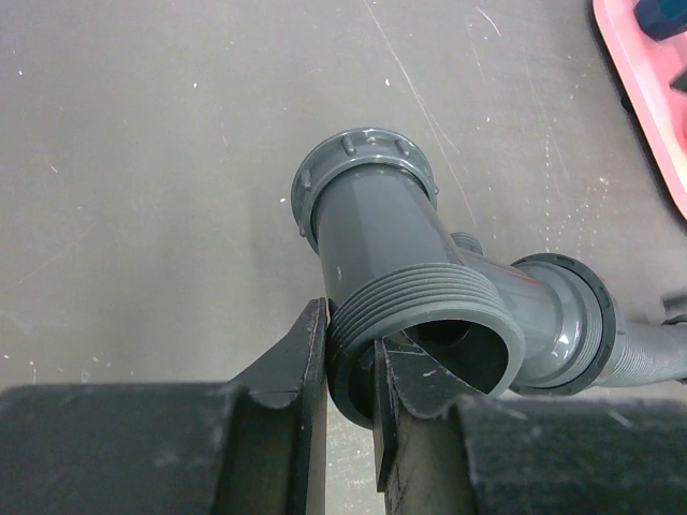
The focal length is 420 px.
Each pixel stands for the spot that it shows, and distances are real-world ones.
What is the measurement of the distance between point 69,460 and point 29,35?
13.55 inches

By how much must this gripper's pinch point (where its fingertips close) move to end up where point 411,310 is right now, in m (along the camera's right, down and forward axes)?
(0.015, -0.006, -0.042)

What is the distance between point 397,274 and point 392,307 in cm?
1.1

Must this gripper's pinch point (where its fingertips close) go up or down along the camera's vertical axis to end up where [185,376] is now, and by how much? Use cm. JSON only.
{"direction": "down", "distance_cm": 5.3}

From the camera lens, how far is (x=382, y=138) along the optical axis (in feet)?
0.59

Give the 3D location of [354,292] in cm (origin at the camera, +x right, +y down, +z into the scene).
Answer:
(0.2, 1.0, 11.9)

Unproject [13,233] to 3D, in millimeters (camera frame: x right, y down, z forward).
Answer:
(-194, -14, 239)

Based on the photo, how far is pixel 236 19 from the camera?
33.6 cm

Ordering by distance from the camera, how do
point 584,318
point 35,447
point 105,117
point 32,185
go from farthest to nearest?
1. point 105,117
2. point 32,185
3. point 584,318
4. point 35,447

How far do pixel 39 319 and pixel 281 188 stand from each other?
0.560 ft

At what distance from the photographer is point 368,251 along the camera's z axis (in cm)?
13.2

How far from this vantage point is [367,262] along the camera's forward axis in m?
0.13

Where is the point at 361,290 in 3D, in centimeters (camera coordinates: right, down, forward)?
(0.3, 0.9, 11.8)

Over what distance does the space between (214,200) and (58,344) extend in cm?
12.7

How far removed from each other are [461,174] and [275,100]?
17.7cm

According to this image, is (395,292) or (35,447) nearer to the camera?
(35,447)

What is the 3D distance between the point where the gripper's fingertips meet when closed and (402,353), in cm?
5.4

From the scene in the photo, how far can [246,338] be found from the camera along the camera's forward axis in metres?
0.27

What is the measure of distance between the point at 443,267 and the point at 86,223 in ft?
0.77

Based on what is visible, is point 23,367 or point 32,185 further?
point 32,185

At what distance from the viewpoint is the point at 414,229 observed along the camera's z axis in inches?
5.43

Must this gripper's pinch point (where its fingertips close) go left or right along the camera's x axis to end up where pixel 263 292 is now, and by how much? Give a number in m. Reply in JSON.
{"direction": "left", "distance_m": 0.059}

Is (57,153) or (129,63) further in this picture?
(129,63)

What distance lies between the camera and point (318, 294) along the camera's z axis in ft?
0.99

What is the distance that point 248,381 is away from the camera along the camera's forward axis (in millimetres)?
81

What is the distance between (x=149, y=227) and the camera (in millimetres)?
269

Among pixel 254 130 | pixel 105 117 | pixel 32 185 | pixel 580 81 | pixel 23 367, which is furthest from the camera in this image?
pixel 580 81
